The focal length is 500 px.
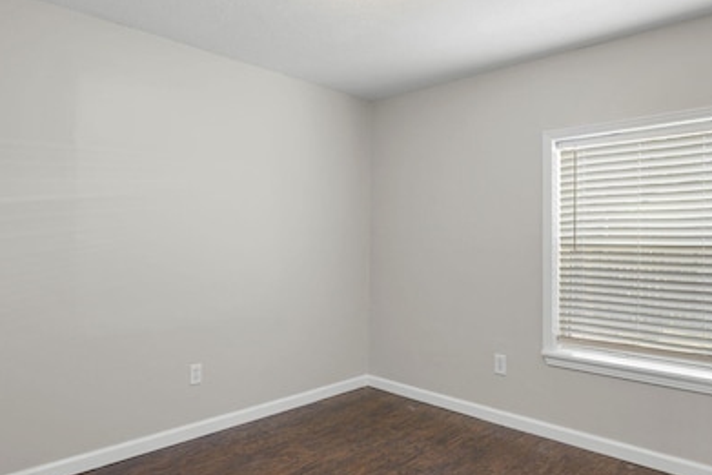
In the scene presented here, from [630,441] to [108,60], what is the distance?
3800mm

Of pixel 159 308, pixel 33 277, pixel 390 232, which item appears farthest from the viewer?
pixel 390 232

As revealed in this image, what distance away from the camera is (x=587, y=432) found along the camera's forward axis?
317 centimetres

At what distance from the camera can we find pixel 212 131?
3.42 meters

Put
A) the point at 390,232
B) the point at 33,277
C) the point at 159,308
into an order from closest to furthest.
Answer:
1. the point at 33,277
2. the point at 159,308
3. the point at 390,232

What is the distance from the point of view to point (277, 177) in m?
3.83

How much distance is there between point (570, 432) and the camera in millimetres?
3242

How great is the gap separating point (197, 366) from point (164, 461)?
1.94 feet

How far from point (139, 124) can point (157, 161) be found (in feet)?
0.78

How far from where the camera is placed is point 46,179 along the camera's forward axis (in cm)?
270

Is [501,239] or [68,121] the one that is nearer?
[68,121]

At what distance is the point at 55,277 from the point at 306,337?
189cm

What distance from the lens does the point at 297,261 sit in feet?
13.0

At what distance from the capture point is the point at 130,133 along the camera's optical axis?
302 centimetres

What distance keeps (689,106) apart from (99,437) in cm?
381

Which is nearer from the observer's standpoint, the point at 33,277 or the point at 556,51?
the point at 33,277

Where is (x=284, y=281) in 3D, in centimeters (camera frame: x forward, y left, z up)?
(389, 55, -34)

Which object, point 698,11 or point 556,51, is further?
point 556,51

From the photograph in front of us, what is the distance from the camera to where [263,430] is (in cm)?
345

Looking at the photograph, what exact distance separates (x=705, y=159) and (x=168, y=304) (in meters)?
3.27

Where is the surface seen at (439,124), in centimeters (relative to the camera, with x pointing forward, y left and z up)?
(400, -66, 90)

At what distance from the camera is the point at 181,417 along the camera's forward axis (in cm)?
325

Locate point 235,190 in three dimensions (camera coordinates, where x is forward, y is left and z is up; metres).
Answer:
(3.56, 0.85, 0.34)
